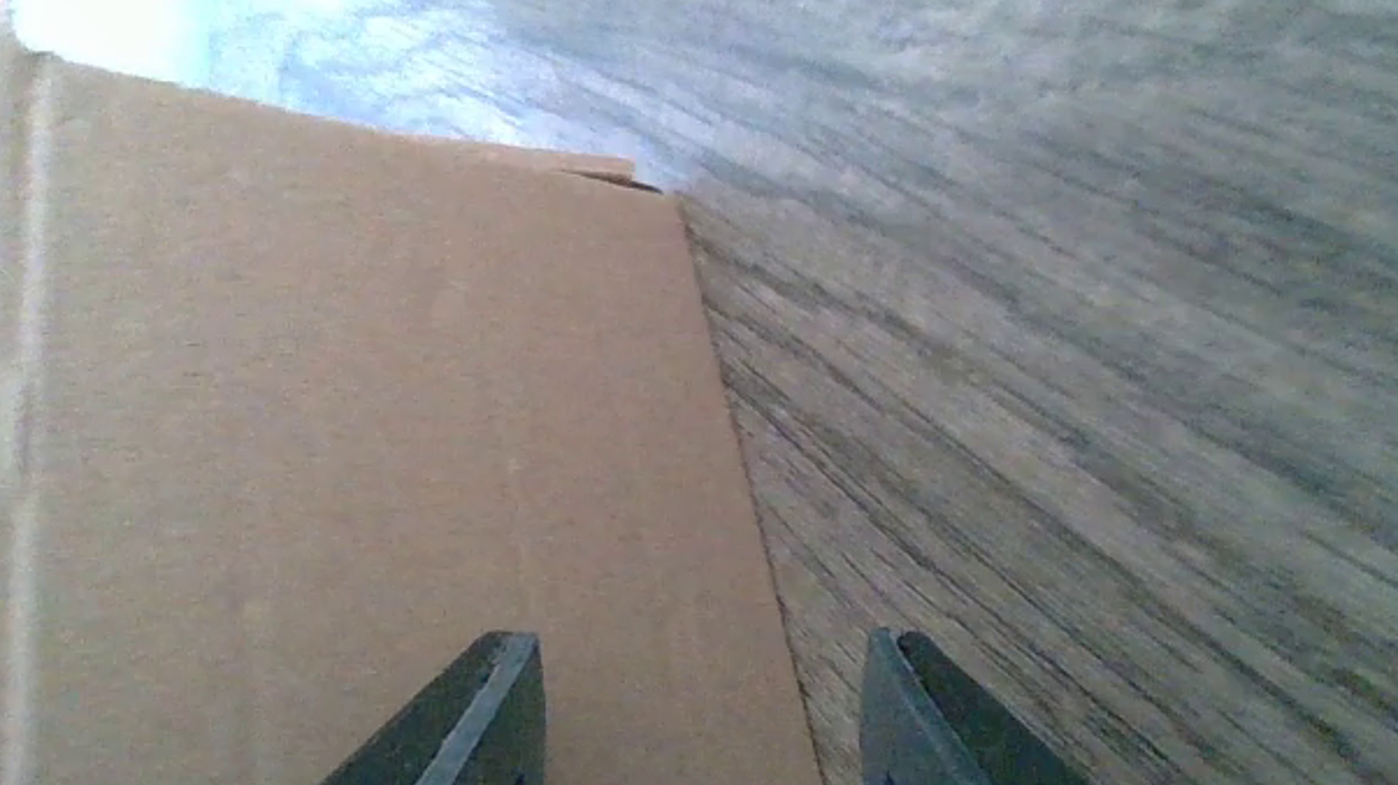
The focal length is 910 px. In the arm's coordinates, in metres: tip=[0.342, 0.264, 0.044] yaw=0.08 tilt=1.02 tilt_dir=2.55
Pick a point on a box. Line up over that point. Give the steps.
Box: pixel (328, 402)
Where the gripper would land: (899, 649)
Offset right in the picture ≈ -0.023 m
Offset up in the picture ≈ 0.029 m
Picture right, in the arm's axes = (cos(yaw), sin(yaw)) = (cos(0.08), sin(0.08)) = (0.997, 0.080)
Picture up, in the arm's axes = (-sin(yaw), cos(yaw)) = (-0.080, 0.997)
Move = offset right × picture right + offset up × picture up = -0.023 × (0.997, 0.080) + 0.029 × (-0.080, 0.997) = (-0.025, 0.027) m
Goal = tip + move = (0.342, 0.264) + (-0.025, 0.027) = (0.317, 0.291) m
Length of the move = √((-0.025)² + 0.027²) = 0.037 m
Lined up already (within 0.02 m)? 0.037 ≥ 0.02, so no
